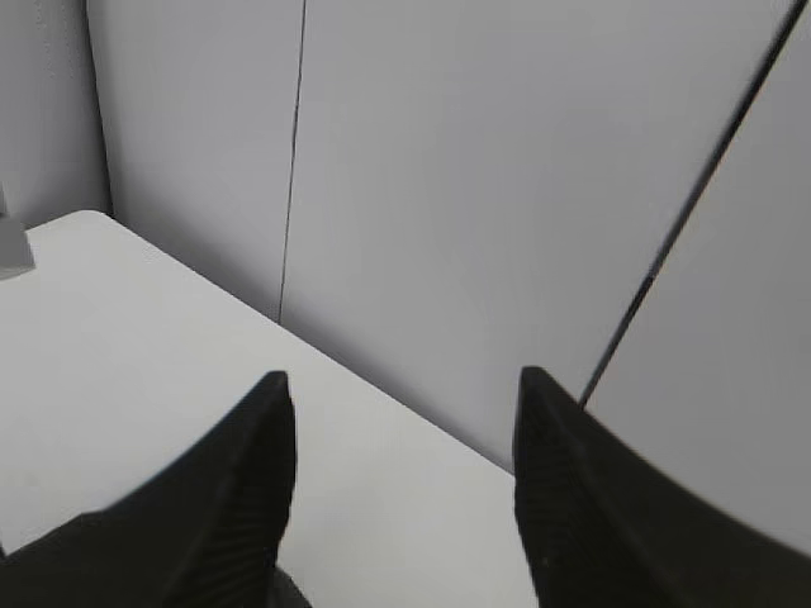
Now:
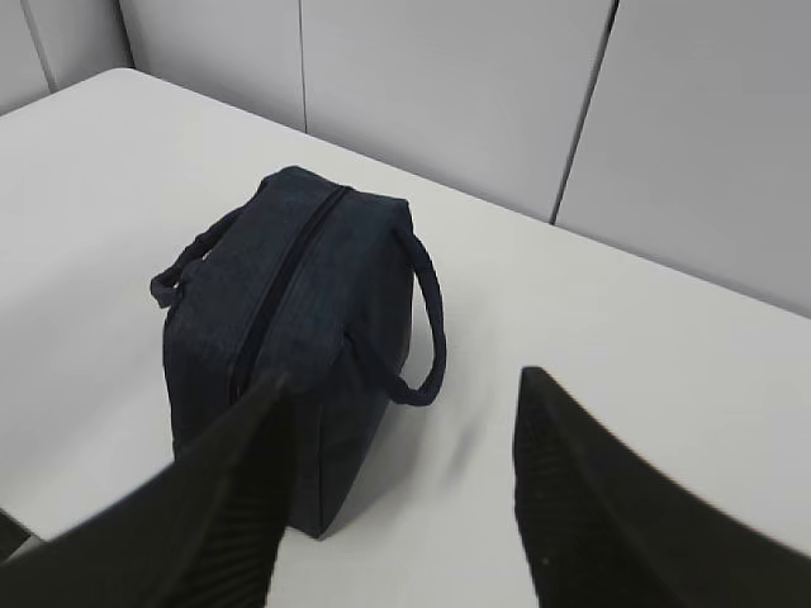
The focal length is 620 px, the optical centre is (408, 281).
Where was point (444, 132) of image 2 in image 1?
[427, 362]
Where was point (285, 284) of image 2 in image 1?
out of view
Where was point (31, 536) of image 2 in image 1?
out of view
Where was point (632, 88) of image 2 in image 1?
[645, 388]
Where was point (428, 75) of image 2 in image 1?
[417, 305]
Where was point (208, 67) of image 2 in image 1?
[183, 229]
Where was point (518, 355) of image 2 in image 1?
out of view
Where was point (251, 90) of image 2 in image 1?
[225, 262]
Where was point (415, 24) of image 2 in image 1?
[407, 255]
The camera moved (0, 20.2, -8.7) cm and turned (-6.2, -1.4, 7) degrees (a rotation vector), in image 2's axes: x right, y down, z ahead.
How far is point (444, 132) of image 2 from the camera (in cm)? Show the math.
Same point in image 1: (427, 362)
Lens distortion: small
Corrected for the turn = (427, 362) rotated by (6.2, 1.4, -7) degrees = (448, 291)
Shift in y = 291 - 132 = 159 px
Pixels from centre = 291 - 281 = 10 px
Depth = (focal length * move down - pixels from centre * move ahead) / shift = (620 * 20.2 - 10 * (-8.7)) / 159 = (12524 - (-87)) / 159 = 12611 / 159 = 79.3 cm
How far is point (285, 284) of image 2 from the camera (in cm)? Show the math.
Same point in image 1: out of view, so can't triangulate
Depth: about 38.8 cm
